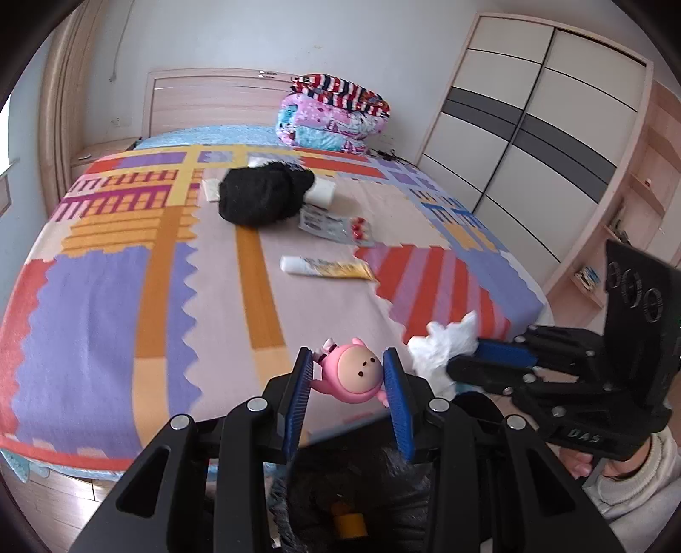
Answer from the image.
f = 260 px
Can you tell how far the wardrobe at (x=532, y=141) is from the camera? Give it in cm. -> about 126.2 cm
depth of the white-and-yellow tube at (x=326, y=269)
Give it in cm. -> about 24.4 cm
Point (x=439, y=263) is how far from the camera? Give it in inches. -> about 13.0 in
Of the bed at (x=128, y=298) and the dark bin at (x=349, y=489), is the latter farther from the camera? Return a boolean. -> true
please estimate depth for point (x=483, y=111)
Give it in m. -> about 1.533 m
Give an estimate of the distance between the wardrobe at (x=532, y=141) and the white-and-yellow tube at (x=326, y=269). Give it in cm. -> about 196.7 cm
